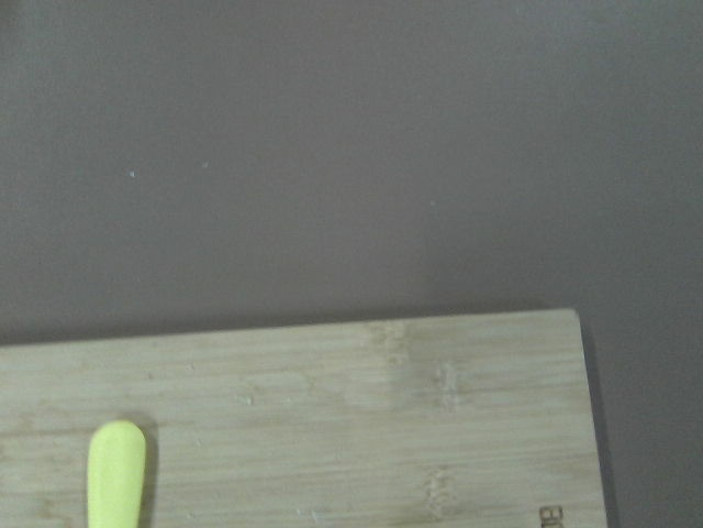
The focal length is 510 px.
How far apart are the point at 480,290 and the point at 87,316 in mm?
187

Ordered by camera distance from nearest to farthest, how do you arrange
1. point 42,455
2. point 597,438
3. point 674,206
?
1. point 42,455
2. point 597,438
3. point 674,206

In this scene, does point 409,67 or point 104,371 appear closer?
point 104,371

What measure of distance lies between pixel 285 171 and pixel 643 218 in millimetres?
181

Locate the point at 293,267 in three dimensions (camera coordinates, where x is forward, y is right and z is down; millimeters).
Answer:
(246, -28, 0)

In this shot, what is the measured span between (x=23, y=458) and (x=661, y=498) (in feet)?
0.925

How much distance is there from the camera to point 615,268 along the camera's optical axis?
0.823 feet

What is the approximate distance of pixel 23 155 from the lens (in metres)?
0.252

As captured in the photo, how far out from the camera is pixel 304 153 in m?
0.256

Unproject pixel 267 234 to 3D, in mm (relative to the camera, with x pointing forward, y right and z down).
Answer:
(249, -41, -16)

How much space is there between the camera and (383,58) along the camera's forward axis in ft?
0.873

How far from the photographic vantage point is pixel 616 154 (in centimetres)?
26.1

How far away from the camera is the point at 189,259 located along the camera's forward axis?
24.6 centimetres

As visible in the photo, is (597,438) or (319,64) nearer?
(597,438)

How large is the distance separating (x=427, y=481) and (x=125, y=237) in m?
0.179

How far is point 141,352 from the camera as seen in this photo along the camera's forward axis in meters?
0.223

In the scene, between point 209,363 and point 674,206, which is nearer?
point 209,363

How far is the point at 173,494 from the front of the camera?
0.213 meters

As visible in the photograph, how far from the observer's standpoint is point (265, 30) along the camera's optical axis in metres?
0.267

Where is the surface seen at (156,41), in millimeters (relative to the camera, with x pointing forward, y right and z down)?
(264, -101, -117)

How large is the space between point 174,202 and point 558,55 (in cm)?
21.3

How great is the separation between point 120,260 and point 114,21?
127 millimetres

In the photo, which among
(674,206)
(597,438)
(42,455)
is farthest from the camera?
(674,206)
